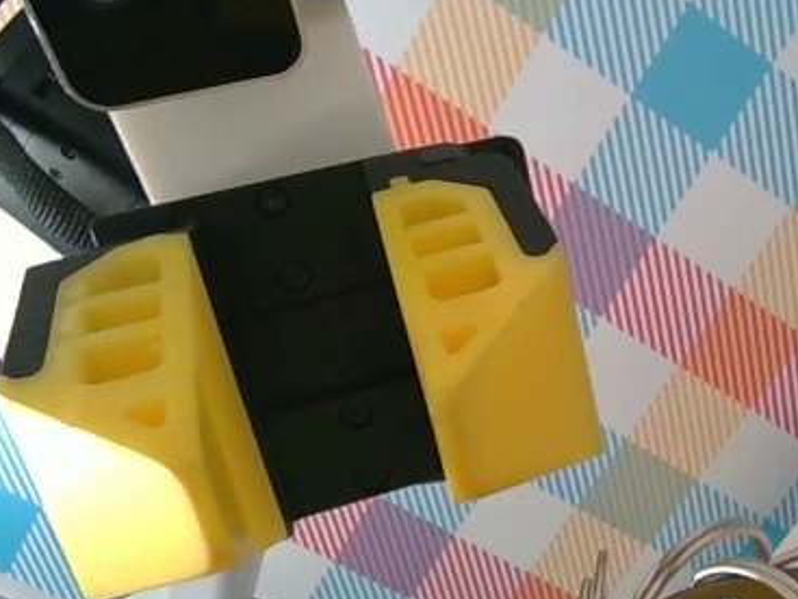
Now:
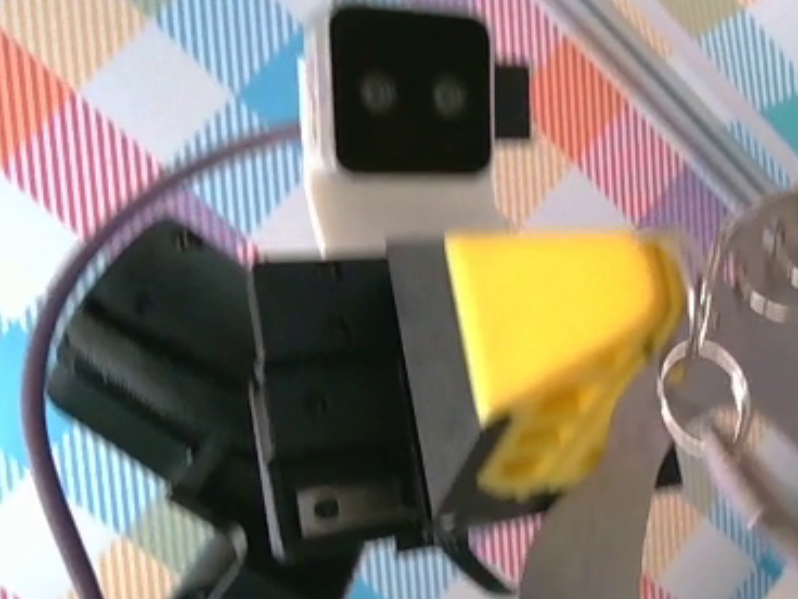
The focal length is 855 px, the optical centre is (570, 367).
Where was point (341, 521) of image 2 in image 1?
moved
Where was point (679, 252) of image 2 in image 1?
moved
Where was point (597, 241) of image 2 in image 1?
moved
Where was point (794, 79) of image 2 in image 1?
out of view
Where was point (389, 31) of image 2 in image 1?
moved
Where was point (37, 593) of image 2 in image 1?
hidden
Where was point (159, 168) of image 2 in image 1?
out of view
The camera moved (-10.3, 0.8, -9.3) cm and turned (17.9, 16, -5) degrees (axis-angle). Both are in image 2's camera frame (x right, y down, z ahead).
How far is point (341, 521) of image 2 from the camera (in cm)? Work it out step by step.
Same point in image 1: it moved, so can't triangulate
Estimated depth ≈ 18.9 cm
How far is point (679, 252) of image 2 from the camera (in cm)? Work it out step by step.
Same point in image 1: it moved, so can't triangulate
Estimated depth ≈ 14.0 cm
